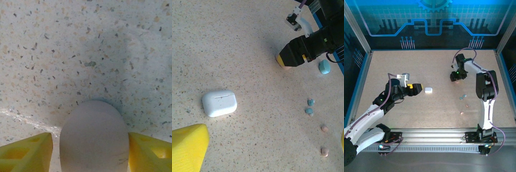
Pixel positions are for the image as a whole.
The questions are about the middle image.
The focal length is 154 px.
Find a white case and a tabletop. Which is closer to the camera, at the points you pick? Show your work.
White case: pixel (219, 103), depth ≈ 26.6 cm
Tabletop: pixel (225, 30), depth ≈ 37.8 cm
Compare the depths: 26.6 < 37.8
Answer: white case
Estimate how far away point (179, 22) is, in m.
0.310
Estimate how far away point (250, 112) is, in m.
0.321
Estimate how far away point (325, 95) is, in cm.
52.8
